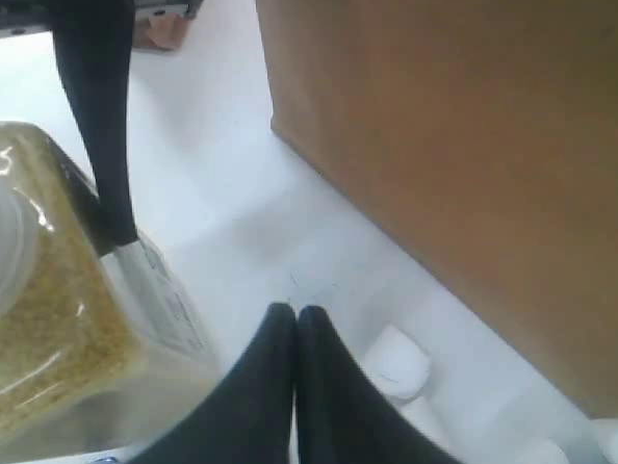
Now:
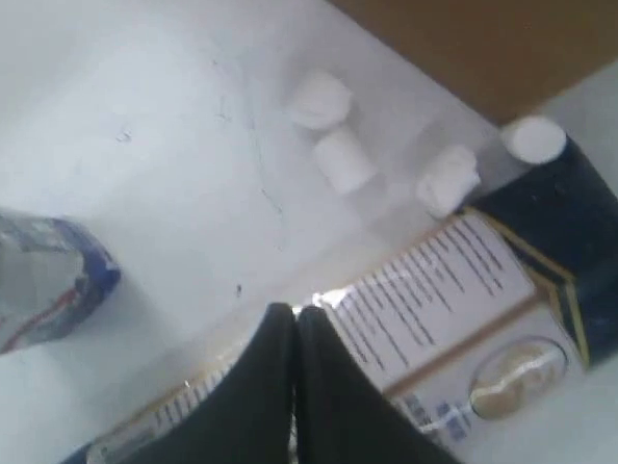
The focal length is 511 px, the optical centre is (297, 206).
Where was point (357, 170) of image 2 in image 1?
hidden
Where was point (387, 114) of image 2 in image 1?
[466, 384]
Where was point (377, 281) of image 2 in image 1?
out of view
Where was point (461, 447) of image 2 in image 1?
out of view
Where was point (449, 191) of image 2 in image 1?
out of view
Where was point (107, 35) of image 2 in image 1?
[191, 260]
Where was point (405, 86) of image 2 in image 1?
[486, 355]
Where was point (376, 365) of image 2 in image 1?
out of view
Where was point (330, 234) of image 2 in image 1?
out of view
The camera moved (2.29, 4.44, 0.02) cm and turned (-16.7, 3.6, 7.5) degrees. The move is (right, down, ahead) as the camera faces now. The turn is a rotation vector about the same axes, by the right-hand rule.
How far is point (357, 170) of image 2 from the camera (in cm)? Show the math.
In image 1: hidden, so can't triangulate
Estimated depth ≈ 23.1 cm
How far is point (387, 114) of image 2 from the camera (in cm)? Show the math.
In image 1: (466, 384)
Lens distortion: small
Without the rotation = (466, 384) rotated by (16.7, -3.6, -7.5) degrees = (435, 207)
Shift in y = 207 − 114 = 93 px
Pixels from centre = 207 − 206 = 1 px
Depth = (focal length × move down − pixels from centre × move ahead) ÷ shift = (511 × 4.44 − 1 × 0.02) ÷ 93 = (2268.84 − 0.02) ÷ 93 = 2268.82 ÷ 93 = 24.4 cm
